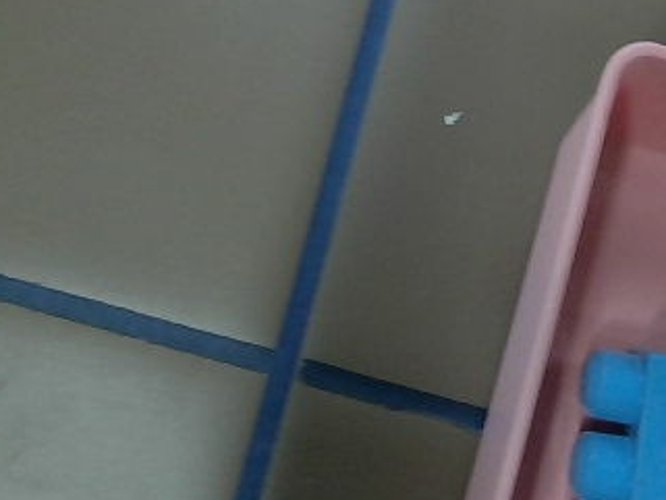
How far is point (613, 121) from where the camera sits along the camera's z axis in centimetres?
37.1

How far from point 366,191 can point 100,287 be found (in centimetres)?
11.2

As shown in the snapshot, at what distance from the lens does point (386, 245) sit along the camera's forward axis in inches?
15.56

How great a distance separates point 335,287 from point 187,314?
5.9 centimetres

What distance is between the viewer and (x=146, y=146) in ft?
1.310

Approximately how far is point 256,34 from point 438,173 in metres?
0.095

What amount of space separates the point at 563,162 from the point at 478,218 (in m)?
0.050

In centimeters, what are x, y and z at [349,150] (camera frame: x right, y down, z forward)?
(0.7, -4.1, 39.7)

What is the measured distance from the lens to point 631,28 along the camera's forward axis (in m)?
0.395

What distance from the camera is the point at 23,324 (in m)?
0.398

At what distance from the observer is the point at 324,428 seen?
1.292 ft

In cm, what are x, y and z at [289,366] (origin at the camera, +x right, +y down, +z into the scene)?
(-1.7, 4.6, 39.5)

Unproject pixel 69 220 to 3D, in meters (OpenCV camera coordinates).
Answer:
(-0.104, -0.012, 0.399)

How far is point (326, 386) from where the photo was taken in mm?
394

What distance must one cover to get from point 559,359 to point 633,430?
42 mm

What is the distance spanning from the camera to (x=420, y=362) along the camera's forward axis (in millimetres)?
394

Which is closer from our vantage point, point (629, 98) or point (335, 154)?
point (629, 98)

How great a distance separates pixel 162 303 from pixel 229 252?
33 millimetres

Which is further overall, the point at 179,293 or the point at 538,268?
the point at 179,293

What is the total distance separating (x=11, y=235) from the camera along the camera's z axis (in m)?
0.399
